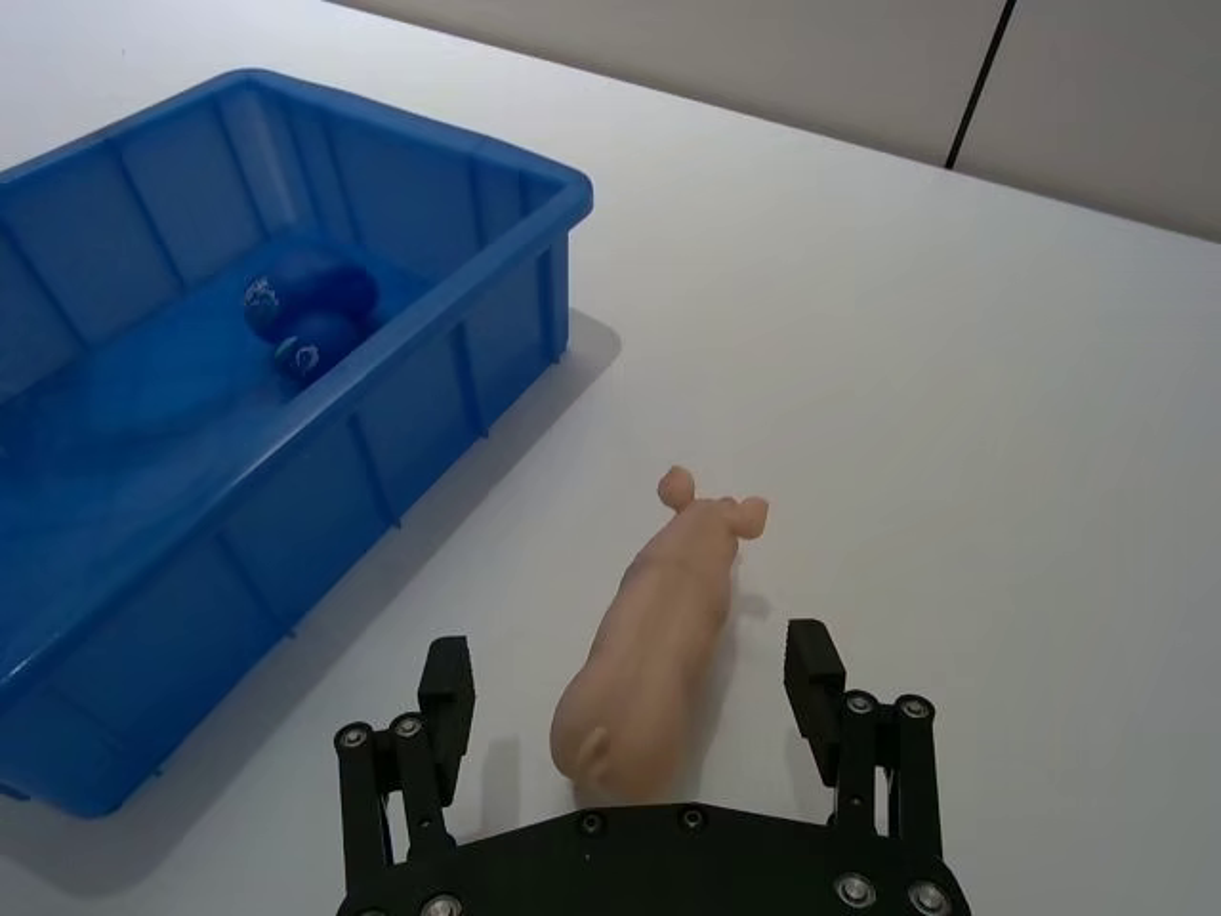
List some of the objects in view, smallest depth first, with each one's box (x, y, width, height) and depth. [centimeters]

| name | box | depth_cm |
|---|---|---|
| pink toy pig | [551, 468, 218, 335] | 15.6 |
| blue plastic bin | [0, 71, 591, 746] | 16.4 |
| blue ball | [244, 246, 134, 98] | 26.7 |
| blue ball | [273, 311, 89, 76] | 27.0 |

